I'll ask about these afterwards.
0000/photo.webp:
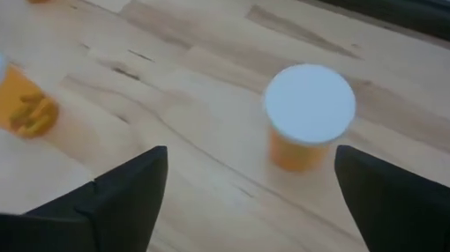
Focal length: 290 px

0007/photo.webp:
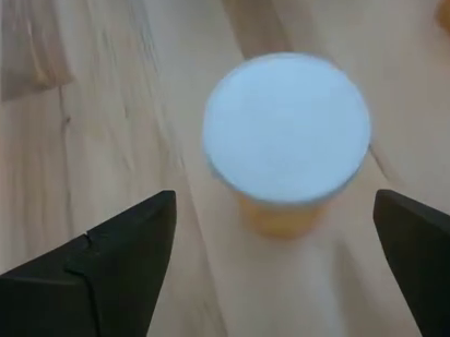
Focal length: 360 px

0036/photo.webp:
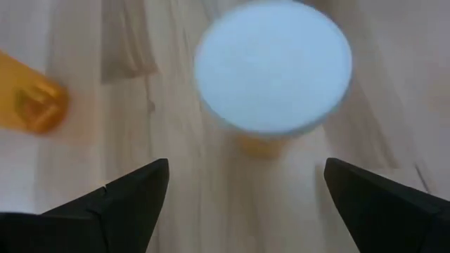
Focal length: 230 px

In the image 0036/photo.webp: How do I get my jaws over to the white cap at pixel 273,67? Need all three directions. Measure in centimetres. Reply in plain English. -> Reaching the white cap at pixel 273,67 means the fingers travel 0.4 cm to the right, 4.9 cm up and 2.3 cm back.
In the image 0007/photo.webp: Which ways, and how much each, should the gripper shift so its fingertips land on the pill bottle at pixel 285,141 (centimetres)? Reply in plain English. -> Along the gripper's own axes, the pill bottle at pixel 285,141 is offset from the fingertips by 0.1 cm to the right, 2.3 cm up and 0.8 cm back.
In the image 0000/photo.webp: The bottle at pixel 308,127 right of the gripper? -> yes
